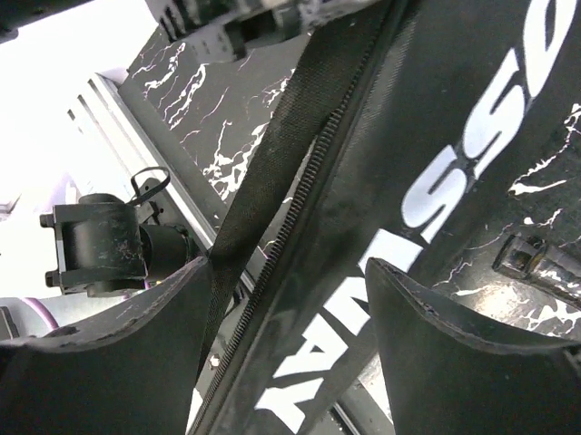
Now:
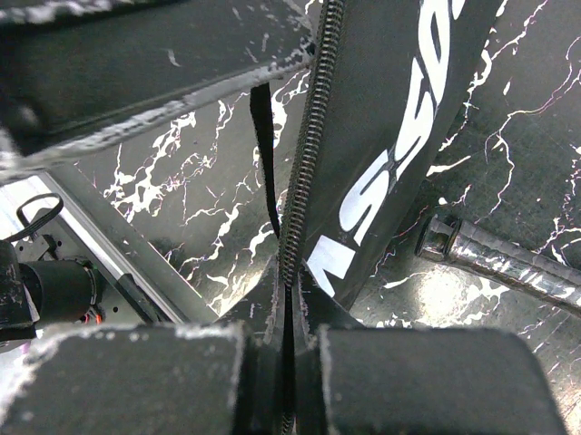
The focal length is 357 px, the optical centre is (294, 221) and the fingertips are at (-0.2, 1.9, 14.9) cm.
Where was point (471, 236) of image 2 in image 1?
[557, 261]
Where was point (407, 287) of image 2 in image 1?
[476, 296]
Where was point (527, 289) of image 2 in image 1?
out of view
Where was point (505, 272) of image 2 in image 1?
out of view
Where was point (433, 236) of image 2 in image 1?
[515, 253]
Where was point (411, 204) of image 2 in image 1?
[494, 217]
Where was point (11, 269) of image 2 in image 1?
[137, 231]
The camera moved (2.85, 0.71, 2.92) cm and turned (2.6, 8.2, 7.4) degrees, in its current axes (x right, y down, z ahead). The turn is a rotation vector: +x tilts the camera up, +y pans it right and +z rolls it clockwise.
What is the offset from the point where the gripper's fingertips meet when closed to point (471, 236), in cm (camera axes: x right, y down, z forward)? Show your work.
Match in image 1: (557, 261)
Lens distortion: small, but the point shifts too little to triangulate reliably
Depth by eye ≈ 21.6 cm
Right of the camera = (x - centre x) * depth / focal length = (471 - 294) * 21.6 / 357 = 10.7 cm
Down from the camera = (y - centre y) * depth / focal length = (236 - 221) * 21.6 / 357 = 0.9 cm
From the fingertips = (right, down, depth) - fingertips = (10.7, 0.9, 21.6) - (-0.2, 1.9, 14.9) = (10.9, -1.0, 6.7) cm
Would closing now pinch that exact spot? no
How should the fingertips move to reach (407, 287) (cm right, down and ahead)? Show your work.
Match in image 1: (476, 296)
Lens distortion: small, but the point shifts too little to triangulate reliably
Depth by eye ≈ 27.3 cm
Right of the camera = (x - centre x) * depth / focal length = (407 - 294) * 27.3 / 357 = 8.6 cm
Down from the camera = (y - centre y) * depth / focal length = (287 - 221) * 27.3 / 357 = 5.0 cm
From the fingertips = (right, down, depth) - fingertips = (8.6, 5.0, 27.3) - (-0.2, 1.9, 14.9) = (8.8, 3.1, 12.4) cm
Would closing now pinch that exact spot? no
